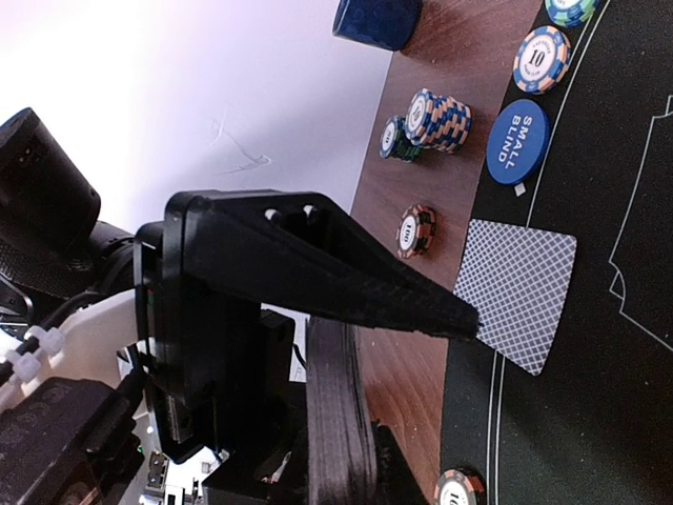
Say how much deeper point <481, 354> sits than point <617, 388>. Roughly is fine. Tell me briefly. by 8cm
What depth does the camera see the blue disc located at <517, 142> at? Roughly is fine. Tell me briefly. Somewhere near 17cm.
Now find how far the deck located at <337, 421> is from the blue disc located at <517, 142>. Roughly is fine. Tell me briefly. That's roughly 16cm.
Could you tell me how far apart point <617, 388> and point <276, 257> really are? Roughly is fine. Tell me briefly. ~12cm
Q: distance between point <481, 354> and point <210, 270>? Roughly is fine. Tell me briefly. Just about 15cm.
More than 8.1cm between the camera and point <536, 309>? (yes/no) Yes
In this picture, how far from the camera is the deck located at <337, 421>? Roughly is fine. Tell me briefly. Around 8cm.
